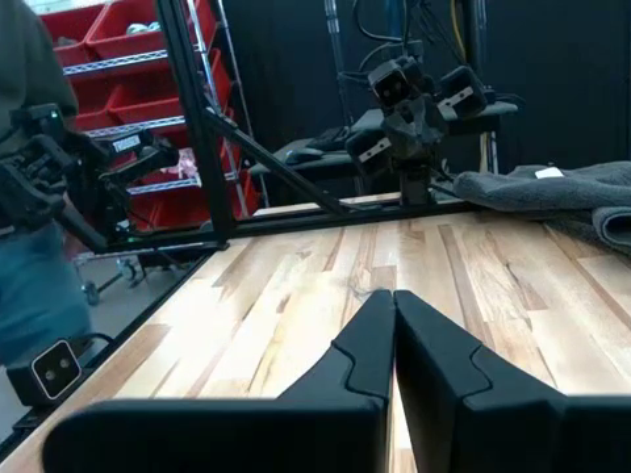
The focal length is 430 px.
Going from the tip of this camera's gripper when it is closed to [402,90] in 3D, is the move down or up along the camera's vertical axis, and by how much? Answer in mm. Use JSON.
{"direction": "up", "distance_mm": 216}

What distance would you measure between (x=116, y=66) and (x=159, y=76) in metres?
0.22

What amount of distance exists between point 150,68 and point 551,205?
2.43 meters

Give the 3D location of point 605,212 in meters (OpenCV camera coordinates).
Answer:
(0.365, -0.031, 0.502)

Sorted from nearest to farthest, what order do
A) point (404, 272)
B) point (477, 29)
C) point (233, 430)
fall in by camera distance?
point (233, 430)
point (404, 272)
point (477, 29)

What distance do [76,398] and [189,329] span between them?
12.9 cm

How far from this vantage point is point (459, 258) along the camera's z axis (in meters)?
0.56

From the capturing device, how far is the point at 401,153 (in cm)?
58.0

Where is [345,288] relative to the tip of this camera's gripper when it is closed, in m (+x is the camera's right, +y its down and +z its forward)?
(0.018, 0.047, 0.431)

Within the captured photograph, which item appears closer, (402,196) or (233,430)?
(233,430)

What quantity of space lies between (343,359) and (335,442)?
3.3 cm

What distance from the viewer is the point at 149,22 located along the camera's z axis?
2649 millimetres

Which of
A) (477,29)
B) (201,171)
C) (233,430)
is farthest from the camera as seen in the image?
(477,29)

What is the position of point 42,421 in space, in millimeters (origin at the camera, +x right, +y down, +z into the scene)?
(-242, 165, 402)

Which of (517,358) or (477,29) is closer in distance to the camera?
(517,358)

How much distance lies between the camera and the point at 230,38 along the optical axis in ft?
9.01

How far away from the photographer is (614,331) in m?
0.35

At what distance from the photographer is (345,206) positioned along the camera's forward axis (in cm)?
78.4

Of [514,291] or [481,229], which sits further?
[481,229]

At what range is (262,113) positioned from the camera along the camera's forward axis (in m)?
2.89

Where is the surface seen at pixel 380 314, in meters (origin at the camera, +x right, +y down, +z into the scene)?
(0.013, 0.016, 0.086)

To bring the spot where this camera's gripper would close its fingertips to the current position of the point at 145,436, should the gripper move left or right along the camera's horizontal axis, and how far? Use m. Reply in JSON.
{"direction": "left", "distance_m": 0.035}

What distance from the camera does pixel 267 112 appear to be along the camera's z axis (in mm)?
2883

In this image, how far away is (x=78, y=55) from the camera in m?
2.47

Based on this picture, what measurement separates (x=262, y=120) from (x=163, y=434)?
9.833 feet

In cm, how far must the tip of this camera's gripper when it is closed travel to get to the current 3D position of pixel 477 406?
5.4

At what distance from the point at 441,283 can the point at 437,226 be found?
20.3cm
